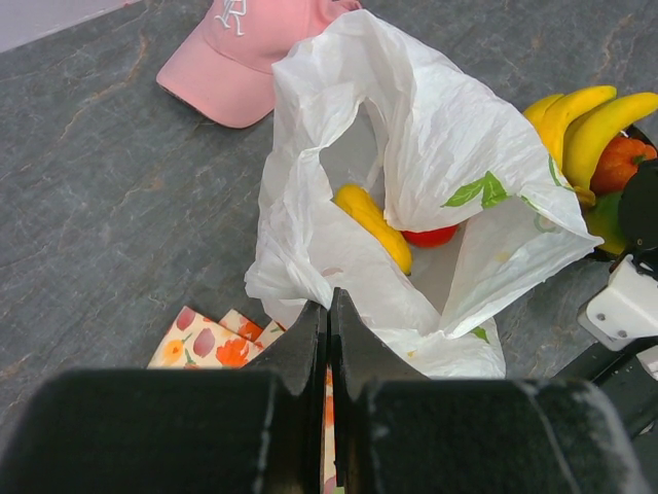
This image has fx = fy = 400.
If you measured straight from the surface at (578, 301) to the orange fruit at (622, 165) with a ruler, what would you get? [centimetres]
~16.8 centimeters
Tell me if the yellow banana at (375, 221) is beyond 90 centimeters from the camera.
nope
